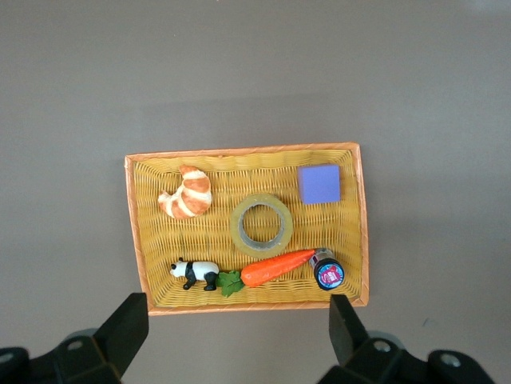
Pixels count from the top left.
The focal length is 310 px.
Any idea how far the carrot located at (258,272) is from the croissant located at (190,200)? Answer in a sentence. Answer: Measured in 3D, the distance from the carrot located at (258,272) to the croissant located at (190,200) is 0.178 metres.
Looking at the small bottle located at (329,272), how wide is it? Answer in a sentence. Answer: A grasp on the small bottle located at (329,272) requires a jaw opening of about 0.043 metres.
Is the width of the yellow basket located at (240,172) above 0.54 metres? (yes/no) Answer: No
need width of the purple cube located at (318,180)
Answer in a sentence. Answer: Edge to edge, the purple cube located at (318,180) spans 0.067 metres.
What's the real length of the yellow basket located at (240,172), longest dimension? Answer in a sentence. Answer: The longest side of the yellow basket located at (240,172) is approximately 0.395 metres.
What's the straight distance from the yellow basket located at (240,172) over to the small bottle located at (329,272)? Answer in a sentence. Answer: The distance separating the yellow basket located at (240,172) and the small bottle located at (329,272) is roughly 0.235 metres.
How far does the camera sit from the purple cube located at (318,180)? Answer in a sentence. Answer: The range from the camera to the purple cube located at (318,180) is 0.511 metres.
